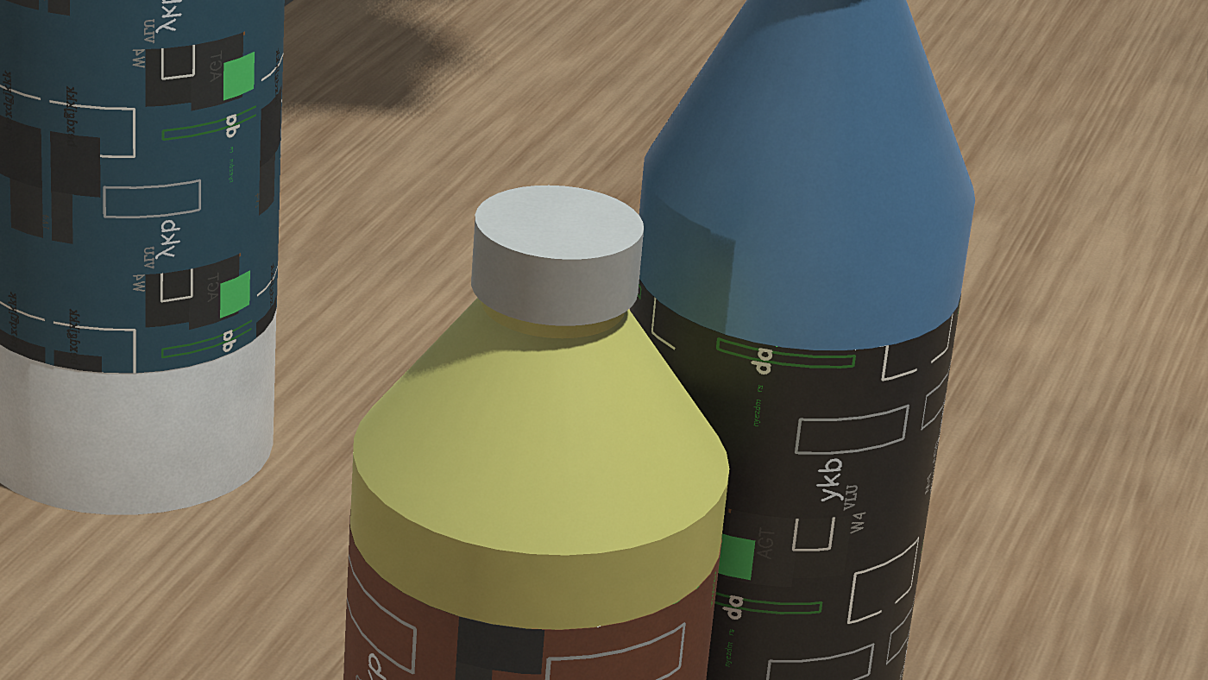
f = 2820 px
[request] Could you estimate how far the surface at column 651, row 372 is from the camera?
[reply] approx. 506 millimeters
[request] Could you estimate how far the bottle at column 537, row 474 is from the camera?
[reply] approx. 492 millimeters
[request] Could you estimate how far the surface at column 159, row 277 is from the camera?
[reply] approx. 666 millimeters
